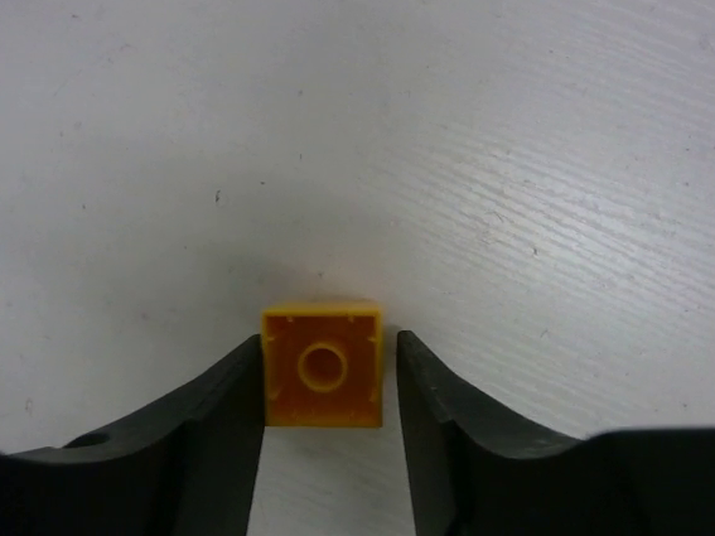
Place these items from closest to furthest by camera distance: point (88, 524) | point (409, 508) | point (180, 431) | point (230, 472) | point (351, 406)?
point (88, 524) < point (180, 431) < point (230, 472) < point (351, 406) < point (409, 508)

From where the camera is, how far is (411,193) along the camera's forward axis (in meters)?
0.149

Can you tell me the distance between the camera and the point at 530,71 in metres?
0.145

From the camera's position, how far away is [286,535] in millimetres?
157

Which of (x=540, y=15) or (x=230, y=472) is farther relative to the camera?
(x=540, y=15)

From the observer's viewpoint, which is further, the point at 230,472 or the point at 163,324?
the point at 163,324

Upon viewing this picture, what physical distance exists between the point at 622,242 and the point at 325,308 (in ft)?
0.292

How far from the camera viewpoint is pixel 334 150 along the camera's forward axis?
0.149 metres

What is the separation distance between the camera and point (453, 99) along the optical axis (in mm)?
146

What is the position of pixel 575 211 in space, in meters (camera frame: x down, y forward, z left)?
(-0.017, 0.147, -0.064)

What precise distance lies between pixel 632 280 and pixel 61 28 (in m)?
0.188

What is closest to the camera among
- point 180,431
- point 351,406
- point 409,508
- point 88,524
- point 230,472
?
point 88,524

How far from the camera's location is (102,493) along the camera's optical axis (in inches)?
1.99

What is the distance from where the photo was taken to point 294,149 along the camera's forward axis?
15.0 centimetres

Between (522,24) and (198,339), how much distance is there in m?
0.135

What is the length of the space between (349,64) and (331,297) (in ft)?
0.226

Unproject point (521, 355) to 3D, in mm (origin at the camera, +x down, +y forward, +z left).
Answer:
(26, 150, -49)

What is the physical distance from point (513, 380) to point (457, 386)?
6.0 centimetres

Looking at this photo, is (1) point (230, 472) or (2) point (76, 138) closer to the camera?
(1) point (230, 472)

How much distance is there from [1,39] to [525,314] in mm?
181

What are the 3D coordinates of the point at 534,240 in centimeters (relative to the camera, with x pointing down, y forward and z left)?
(-0.8, 14.8, -5.2)

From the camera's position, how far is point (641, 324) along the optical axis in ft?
0.485

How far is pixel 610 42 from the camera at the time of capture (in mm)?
143
